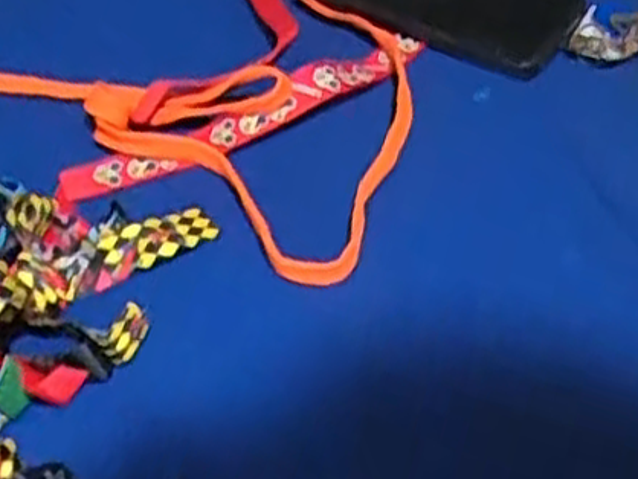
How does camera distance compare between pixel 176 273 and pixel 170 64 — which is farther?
pixel 170 64

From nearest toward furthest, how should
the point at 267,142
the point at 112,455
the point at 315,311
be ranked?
the point at 112,455 → the point at 315,311 → the point at 267,142

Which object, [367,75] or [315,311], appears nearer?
[315,311]

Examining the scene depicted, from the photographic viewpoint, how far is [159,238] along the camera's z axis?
1.548ft

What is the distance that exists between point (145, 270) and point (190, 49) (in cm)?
34.3

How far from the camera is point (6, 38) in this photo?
82.4 cm

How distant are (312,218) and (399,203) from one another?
6.6cm

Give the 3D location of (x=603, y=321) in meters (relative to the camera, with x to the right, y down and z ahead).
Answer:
(0.129, 0.037, 0.457)

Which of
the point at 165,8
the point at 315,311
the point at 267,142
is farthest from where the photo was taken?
the point at 165,8

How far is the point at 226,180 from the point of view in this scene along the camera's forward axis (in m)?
0.50

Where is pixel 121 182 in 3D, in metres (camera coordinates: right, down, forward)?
(-0.096, -0.028, 0.506)

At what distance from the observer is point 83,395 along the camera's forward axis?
1.406 ft

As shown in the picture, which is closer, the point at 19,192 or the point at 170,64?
the point at 19,192

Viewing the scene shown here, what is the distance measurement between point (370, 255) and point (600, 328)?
11.0cm

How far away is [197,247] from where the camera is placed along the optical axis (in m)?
0.48

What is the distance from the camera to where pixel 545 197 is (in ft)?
1.62

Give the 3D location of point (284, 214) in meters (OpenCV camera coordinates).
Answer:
(-0.018, -0.013, 0.541)

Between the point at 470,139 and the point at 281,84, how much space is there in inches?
4.01

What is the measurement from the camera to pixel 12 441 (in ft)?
1.36

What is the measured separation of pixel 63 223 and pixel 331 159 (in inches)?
5.60

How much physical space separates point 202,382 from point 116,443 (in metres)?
0.04

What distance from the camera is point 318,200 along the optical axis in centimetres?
54.1

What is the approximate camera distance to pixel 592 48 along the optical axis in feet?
1.82
